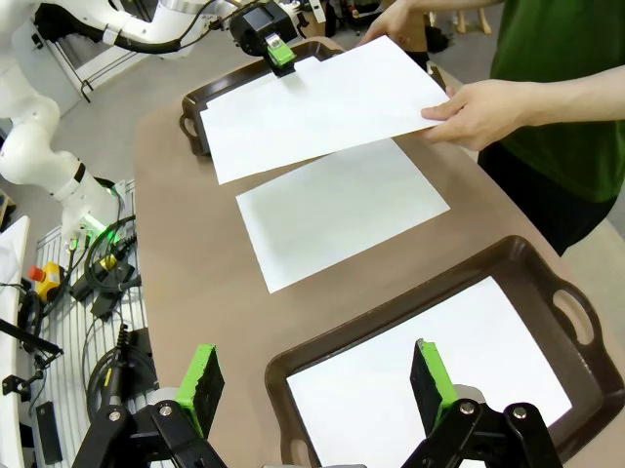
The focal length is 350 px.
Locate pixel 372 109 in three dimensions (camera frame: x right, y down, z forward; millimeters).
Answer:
(72, -168, 405)

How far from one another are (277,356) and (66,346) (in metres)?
0.644

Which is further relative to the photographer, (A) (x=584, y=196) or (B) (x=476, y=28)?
(B) (x=476, y=28)

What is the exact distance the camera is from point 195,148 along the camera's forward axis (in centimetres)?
67.8

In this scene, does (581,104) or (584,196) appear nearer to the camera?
(581,104)

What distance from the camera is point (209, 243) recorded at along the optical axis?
0.562 metres

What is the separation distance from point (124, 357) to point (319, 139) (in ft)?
1.853

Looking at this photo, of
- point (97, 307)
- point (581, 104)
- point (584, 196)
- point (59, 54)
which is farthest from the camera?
point (59, 54)

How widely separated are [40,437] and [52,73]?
4.684m

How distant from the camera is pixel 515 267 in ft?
1.372

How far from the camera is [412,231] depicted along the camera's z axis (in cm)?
49.0

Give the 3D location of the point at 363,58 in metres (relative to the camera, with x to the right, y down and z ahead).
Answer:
(0.071, -0.267, 0.445)

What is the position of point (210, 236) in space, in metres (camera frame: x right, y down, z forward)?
(-0.173, -0.016, 0.570)

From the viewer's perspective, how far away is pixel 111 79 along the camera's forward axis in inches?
147.89

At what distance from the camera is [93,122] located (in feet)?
10.253

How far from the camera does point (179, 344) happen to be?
47.6 cm

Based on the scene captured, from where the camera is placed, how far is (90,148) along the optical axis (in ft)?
9.180

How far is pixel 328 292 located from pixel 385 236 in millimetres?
116

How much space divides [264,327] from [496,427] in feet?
1.305

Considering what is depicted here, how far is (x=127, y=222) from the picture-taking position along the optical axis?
0.812 meters

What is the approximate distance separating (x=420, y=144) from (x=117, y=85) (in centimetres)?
433.5

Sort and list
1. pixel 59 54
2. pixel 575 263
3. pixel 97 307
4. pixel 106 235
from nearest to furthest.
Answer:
pixel 97 307 < pixel 106 235 < pixel 575 263 < pixel 59 54

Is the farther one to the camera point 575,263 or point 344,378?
point 575,263
